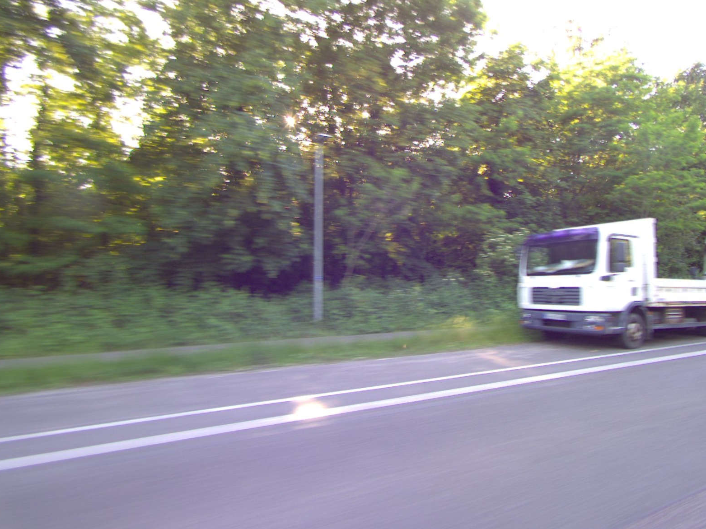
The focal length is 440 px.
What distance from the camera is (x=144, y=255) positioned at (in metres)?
13.1

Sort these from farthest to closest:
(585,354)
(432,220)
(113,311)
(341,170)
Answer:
1. (432,220)
2. (341,170)
3. (113,311)
4. (585,354)

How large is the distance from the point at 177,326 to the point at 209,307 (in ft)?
3.17

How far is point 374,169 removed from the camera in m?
13.4

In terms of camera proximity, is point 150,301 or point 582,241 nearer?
point 582,241

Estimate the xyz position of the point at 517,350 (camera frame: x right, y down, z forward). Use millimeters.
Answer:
(3293, 1646, 8753)

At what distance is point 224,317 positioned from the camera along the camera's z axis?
1156 centimetres

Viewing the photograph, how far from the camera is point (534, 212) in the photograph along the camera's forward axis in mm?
22900

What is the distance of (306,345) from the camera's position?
28.9ft

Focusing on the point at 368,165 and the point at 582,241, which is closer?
the point at 582,241

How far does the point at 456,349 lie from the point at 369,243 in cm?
736

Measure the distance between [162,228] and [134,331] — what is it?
203 inches

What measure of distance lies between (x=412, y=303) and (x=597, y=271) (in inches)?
256

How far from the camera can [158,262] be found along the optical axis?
13258mm

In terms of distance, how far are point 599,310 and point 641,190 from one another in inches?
528

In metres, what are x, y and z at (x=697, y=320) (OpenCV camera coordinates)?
(8.72, 1.35, 10.86)

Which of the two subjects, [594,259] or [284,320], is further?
[284,320]

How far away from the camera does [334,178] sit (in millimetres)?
16282

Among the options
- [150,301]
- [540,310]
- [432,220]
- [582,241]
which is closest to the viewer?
[540,310]

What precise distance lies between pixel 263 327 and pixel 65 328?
4344mm

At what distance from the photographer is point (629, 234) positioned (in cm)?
966

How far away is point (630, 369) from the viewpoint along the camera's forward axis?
22.3 feet

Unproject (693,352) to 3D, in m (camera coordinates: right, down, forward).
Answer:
(6.46, 1.61, 8.15)
